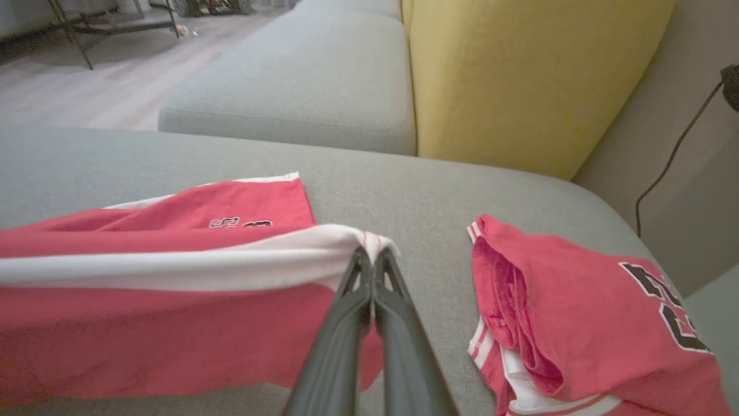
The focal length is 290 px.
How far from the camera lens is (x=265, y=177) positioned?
364mm

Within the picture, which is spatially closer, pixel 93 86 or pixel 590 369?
pixel 590 369

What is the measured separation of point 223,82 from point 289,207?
50.9cm

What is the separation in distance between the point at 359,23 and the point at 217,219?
1.142m

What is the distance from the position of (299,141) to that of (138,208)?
1.201 ft

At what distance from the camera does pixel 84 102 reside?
128.1 cm

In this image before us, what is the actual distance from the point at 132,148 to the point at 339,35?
792 mm

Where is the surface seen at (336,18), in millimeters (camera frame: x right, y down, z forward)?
(-138, -856, 1126)

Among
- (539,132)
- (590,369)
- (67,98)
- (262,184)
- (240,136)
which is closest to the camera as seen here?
(590,369)

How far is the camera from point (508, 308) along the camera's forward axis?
235 millimetres

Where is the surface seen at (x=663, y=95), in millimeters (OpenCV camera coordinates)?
(440, -205, 406)

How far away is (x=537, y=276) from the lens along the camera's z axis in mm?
235

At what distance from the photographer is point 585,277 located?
254 millimetres

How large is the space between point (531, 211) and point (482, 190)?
0.226 ft

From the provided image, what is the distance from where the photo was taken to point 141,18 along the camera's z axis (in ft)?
7.709

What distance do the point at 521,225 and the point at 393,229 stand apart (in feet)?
0.542

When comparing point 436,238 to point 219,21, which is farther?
point 219,21

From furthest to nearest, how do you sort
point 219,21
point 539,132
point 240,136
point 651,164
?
point 219,21 > point 240,136 > point 539,132 > point 651,164

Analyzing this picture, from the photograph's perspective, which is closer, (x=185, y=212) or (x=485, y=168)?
(x=185, y=212)

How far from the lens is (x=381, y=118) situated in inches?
24.01

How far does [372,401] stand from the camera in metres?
0.193

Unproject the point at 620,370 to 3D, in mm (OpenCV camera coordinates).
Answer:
(181, 101, 199)

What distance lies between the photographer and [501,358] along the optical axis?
22.3 cm
